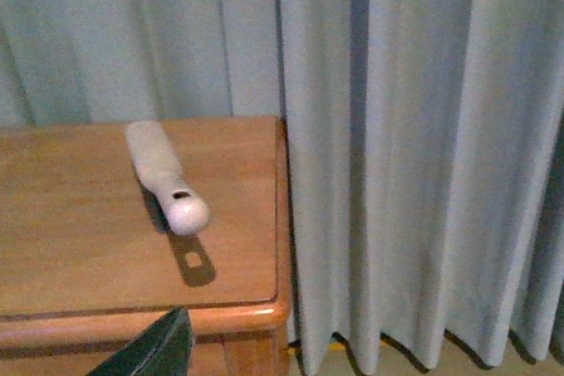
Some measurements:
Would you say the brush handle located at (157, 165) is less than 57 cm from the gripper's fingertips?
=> yes
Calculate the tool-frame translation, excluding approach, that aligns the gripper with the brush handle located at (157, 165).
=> 18.4 cm left; 12.0 cm down
